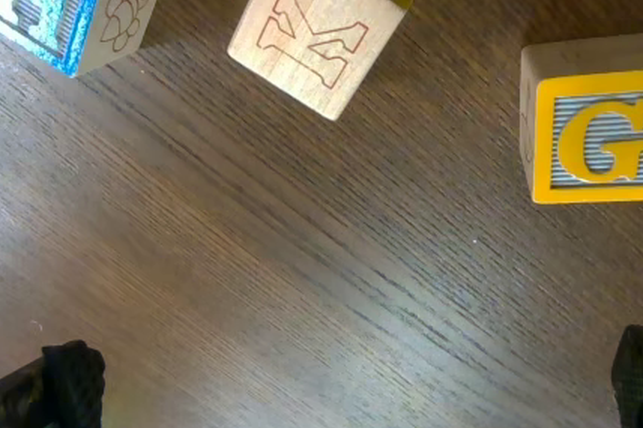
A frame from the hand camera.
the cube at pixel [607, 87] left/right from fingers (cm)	5.6 to the right
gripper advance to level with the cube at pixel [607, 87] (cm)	2.9
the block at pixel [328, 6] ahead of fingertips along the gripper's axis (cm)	4.1
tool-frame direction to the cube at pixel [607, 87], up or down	up
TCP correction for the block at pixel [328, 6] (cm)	0.3 to the left, 6.2 up
